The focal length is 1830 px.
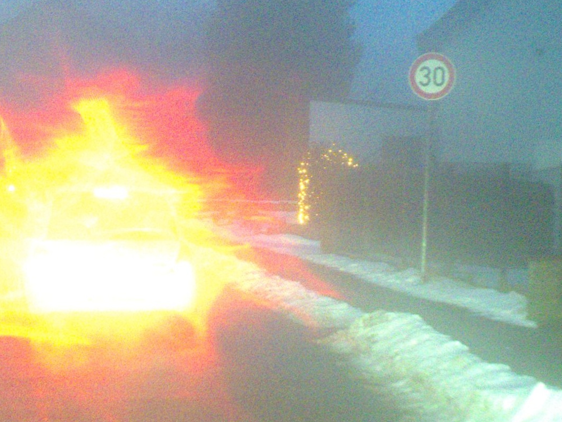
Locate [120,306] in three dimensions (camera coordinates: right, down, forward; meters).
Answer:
(-1.41, 0.83, 15.94)

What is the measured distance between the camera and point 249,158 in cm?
5519

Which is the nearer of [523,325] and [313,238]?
[523,325]

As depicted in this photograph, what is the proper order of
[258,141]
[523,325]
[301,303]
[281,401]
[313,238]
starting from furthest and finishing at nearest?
[258,141] > [313,238] > [301,303] > [523,325] > [281,401]

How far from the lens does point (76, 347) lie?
52.0ft

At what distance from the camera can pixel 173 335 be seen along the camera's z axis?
16.1m

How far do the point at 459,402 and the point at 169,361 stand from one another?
4.78 metres

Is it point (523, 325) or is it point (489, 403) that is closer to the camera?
point (489, 403)

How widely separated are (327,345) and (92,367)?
6.96 feet

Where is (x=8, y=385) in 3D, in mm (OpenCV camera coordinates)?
(-2004, 1271, 13365)

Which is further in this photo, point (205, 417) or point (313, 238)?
point (313, 238)

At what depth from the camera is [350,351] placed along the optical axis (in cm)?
1560

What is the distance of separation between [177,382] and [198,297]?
271cm

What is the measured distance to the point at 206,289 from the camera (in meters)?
16.1

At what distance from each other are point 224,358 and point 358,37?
842 centimetres

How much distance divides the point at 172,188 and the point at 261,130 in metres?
38.9

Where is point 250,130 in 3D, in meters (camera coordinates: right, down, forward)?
(-0.94, -2.40, 55.21)

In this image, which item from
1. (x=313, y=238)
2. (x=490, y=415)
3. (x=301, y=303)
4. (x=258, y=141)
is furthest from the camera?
(x=258, y=141)

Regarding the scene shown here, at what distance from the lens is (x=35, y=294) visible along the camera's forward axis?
16557mm

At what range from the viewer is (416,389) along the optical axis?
12.8m

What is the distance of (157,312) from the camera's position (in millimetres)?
15981

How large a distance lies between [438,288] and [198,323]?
674 cm

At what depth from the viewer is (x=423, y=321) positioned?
15.5 metres
